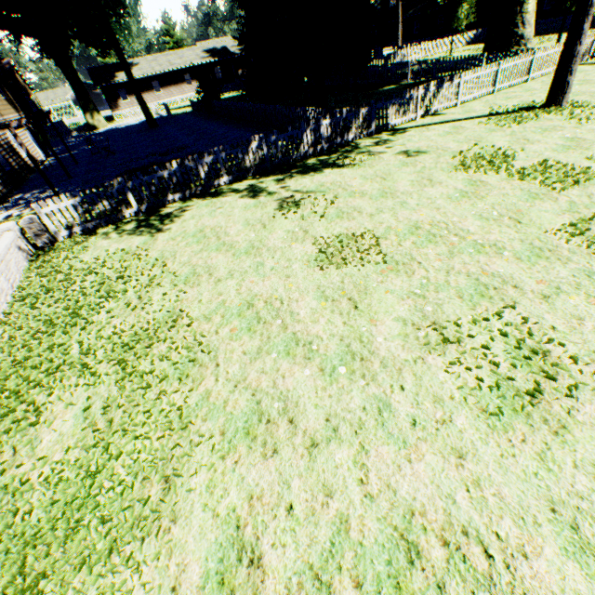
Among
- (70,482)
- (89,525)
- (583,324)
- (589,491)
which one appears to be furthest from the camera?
(583,324)

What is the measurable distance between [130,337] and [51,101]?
107801 millimetres

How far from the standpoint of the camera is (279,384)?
406 cm

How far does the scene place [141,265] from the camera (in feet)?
24.5

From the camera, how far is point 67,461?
145 inches

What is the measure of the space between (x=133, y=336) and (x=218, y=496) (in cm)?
338

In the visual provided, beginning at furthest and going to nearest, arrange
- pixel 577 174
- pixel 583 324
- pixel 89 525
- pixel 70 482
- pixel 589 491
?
pixel 577 174
pixel 583 324
pixel 70 482
pixel 89 525
pixel 589 491

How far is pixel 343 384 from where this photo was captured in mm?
3887

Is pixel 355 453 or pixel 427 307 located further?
pixel 427 307

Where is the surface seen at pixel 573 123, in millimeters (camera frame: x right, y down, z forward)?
(9048, -5722, 9766)

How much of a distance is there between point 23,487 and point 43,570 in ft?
3.83

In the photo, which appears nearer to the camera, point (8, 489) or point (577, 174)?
point (8, 489)

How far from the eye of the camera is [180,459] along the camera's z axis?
138 inches

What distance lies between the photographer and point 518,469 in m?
2.85

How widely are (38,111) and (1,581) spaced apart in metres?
74.1

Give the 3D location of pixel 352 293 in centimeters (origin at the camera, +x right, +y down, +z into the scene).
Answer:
(97, -7, 523)

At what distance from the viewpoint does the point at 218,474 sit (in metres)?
3.30

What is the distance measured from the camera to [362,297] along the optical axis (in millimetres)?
5098

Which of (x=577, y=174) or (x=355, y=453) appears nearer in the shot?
(x=355, y=453)

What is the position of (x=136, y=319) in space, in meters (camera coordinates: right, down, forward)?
(-3.13, 0.42, 5.78)

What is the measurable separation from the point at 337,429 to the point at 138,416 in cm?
272

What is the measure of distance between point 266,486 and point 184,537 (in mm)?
884

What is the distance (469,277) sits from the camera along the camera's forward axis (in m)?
5.01
